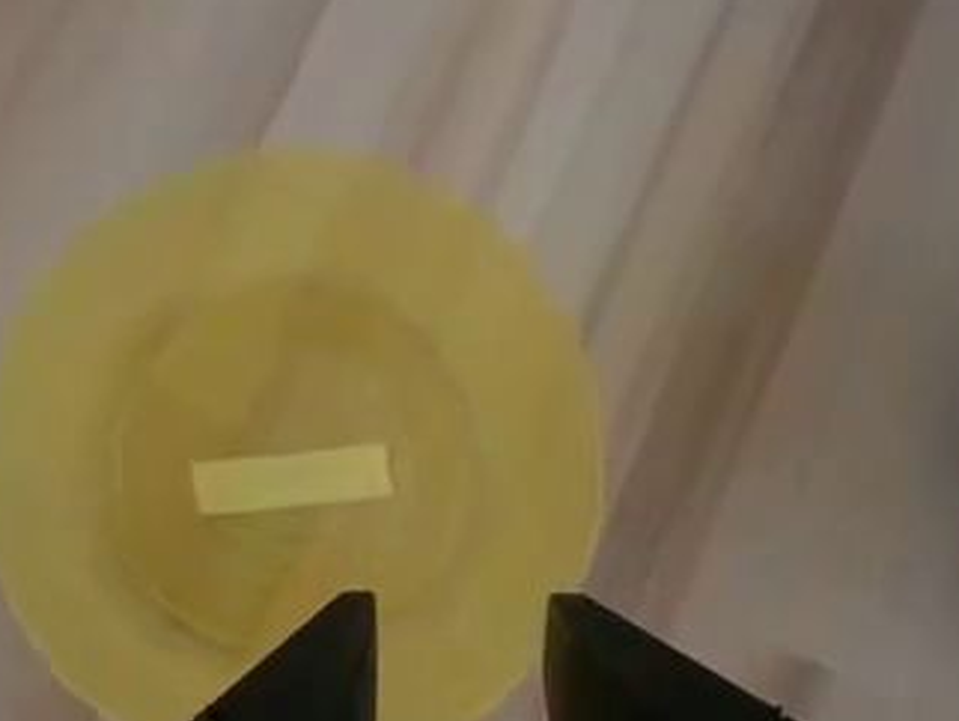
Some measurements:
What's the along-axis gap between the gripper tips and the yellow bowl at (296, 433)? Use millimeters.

114 mm

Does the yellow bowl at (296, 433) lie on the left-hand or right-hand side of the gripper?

left

